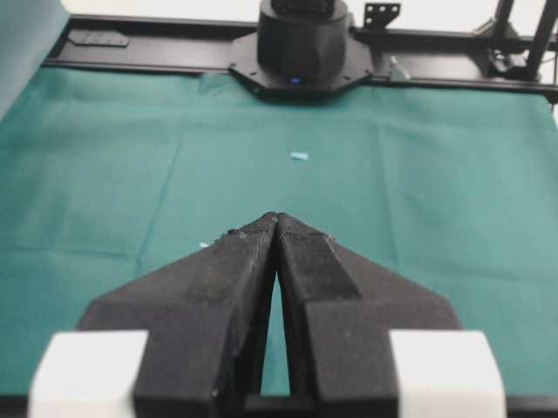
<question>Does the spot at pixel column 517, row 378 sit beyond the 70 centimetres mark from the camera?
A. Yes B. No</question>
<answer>B</answer>
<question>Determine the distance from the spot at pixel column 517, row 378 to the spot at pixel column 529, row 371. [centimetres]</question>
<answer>1.3 centimetres</answer>
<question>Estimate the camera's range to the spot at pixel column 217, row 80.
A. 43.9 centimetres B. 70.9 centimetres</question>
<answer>B</answer>
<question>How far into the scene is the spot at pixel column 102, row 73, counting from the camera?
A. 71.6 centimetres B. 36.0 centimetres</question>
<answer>A</answer>
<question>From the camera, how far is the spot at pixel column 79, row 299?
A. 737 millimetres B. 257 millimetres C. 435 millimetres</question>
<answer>C</answer>
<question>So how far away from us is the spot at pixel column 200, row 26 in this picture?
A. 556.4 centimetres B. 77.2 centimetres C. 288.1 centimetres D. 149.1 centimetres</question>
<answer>B</answer>
